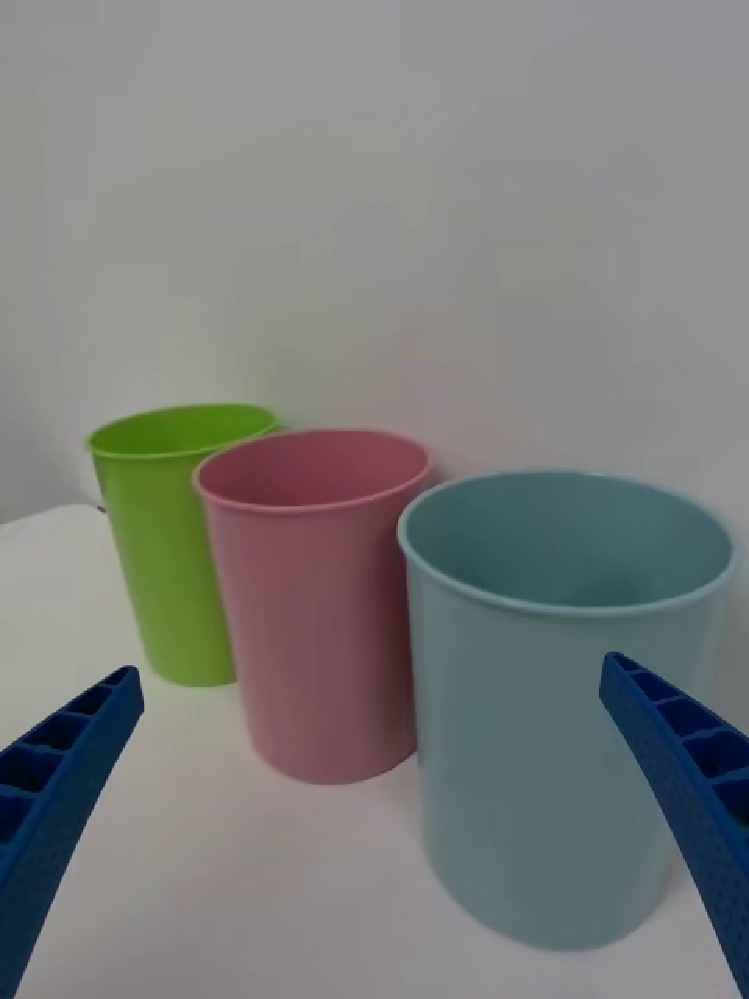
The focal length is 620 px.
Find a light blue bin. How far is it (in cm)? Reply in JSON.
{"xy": [562, 701], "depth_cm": 26.2}
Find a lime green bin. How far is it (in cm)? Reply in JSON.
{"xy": [173, 539], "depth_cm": 49.1}
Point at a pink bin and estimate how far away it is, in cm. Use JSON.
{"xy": [319, 601], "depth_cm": 38.1}
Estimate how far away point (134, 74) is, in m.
0.56
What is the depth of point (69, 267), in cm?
76.3
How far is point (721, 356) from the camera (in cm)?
32.7
